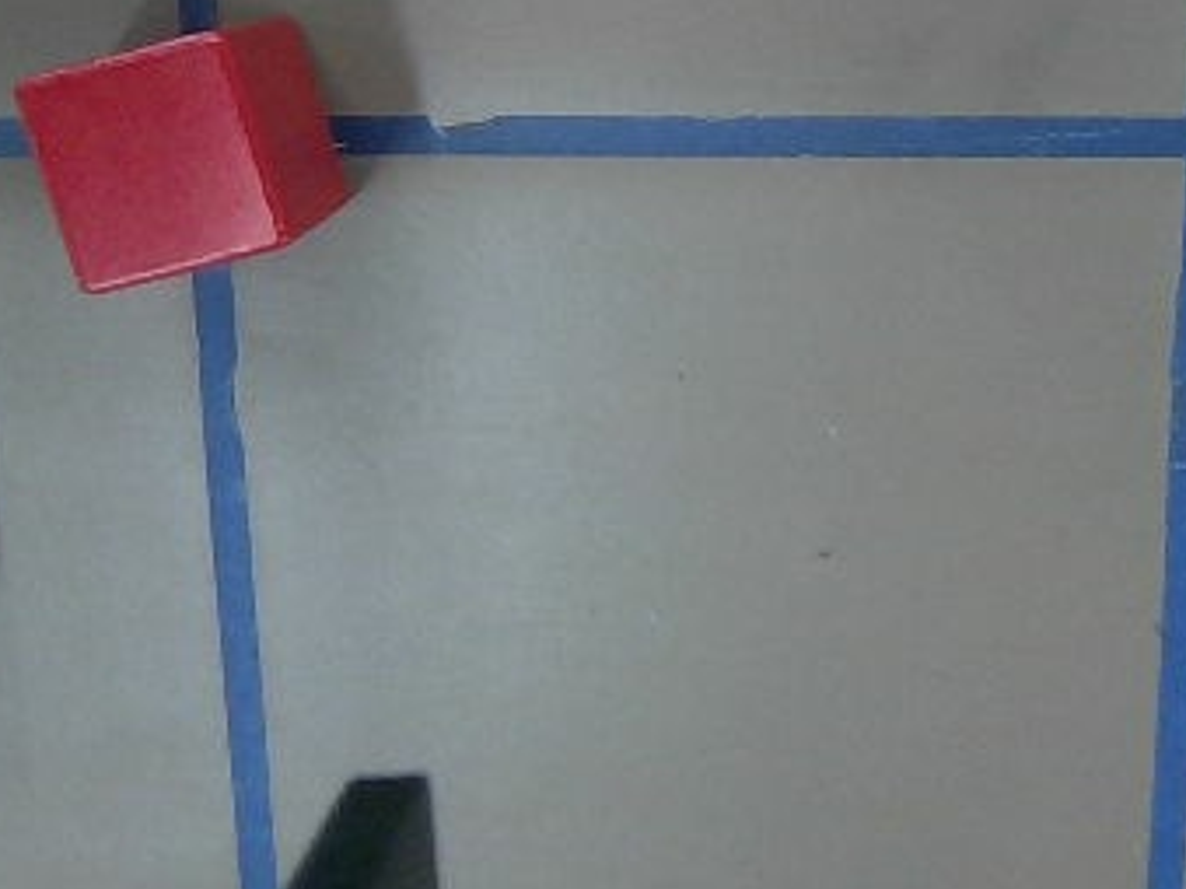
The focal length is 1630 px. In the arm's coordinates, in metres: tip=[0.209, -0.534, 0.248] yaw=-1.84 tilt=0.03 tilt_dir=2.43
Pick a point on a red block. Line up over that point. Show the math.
Red block: pixel (187, 155)
Going straight down, the gripper lands at: (859, 314)
Offset right in the picture ≈ -0.145 m
Offset up in the picture ≈ 0.048 m
Picture right, in the arm's axes = (cos(yaw), sin(yaw)) = (cos(-1.84), sin(-1.84)) = (-0.266, -0.964)
Picture up, in the arm's axes = (-sin(yaw), cos(yaw)) = (0.964, -0.266)
Move = offset right · picture right + offset up · picture up = -0.145 · (-0.266, -0.964) + 0.048 · (0.964, -0.266) = (0.085, 0.127) m
Target = tip + move = (0.209, -0.534) + (0.085, 0.127) = (0.294, -0.407) m
Distance to move = √(0.085² + 0.127²) = 0.153 m
Already lined up (within 0.02 m)? 0.153 ≥ 0.02, so no
